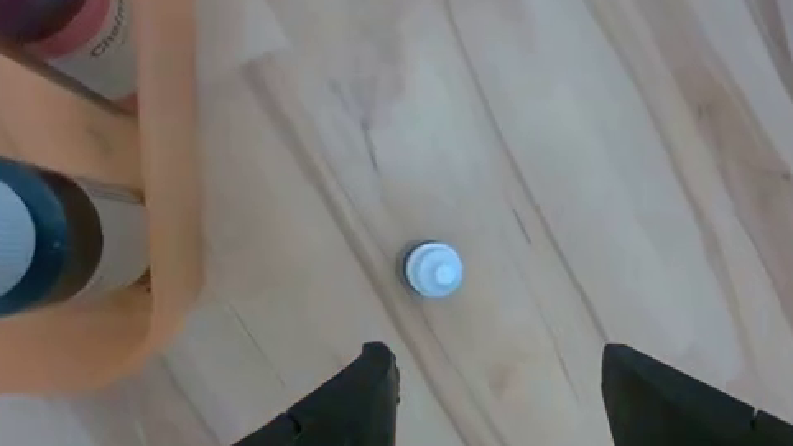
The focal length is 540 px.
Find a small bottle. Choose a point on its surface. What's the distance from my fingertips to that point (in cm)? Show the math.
Where the fingertips would meet: at (503, 366), depth ≈ 10.9 cm
Small bottle: at (33, 234), depth ≈ 10.7 cm
Forward = object depth - fingertip depth = 10.7 - 10.9 = -0.2 cm
Right of the fingertips ≈ -9.5 cm
Down from the fingertips ≈ -2.7 cm
Straight-line distance = √(forward² + right² + down²) = √((-0.2)² + (-9.5)² + (-2.7)²) = 9.9 cm
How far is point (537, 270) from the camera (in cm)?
21.7
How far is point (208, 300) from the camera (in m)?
0.19
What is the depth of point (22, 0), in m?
0.10
